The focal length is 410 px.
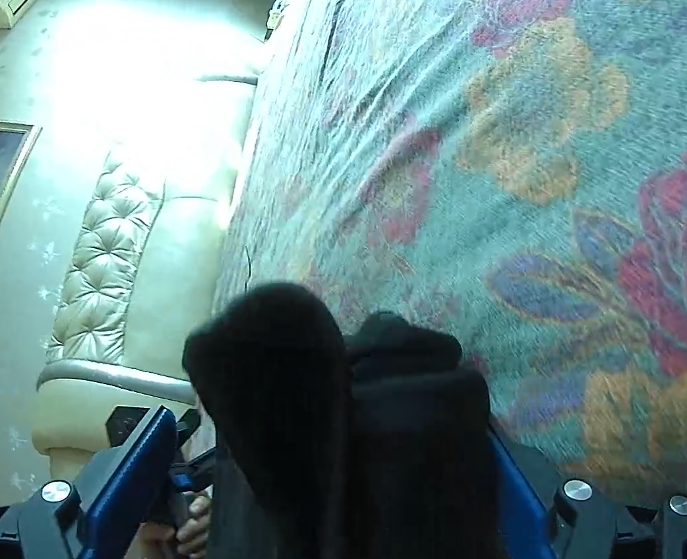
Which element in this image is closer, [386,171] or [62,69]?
[386,171]

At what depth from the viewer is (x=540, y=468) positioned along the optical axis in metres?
0.08

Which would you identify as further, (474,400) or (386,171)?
(386,171)

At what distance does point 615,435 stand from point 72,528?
0.12 metres

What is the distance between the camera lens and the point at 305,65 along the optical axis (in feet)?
2.02

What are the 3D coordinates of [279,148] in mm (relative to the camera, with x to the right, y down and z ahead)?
(-110, -230, 683)

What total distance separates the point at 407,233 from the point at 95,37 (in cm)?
252.4

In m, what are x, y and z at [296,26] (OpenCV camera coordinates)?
(-0.113, -0.665, 0.916)

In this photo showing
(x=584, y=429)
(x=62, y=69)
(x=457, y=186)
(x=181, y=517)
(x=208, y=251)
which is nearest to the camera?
(x=584, y=429)

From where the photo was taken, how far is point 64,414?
3.272 ft

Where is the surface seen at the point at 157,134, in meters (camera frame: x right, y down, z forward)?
(-0.735, -0.590, 1.443)

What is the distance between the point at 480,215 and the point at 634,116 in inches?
2.76

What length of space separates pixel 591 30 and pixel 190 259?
1.32 meters

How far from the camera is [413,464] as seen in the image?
0.10 m

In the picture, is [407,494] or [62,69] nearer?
[407,494]

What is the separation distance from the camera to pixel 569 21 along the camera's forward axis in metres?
0.10

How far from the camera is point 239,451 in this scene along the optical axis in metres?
0.09

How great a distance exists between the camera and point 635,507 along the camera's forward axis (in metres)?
0.06

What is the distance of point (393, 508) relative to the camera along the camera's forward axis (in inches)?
3.67

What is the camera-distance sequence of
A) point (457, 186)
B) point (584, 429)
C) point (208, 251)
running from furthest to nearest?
point (208, 251) > point (457, 186) > point (584, 429)

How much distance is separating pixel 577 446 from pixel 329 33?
1.806 feet

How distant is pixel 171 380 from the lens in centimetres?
112.5

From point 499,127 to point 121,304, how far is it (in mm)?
1323
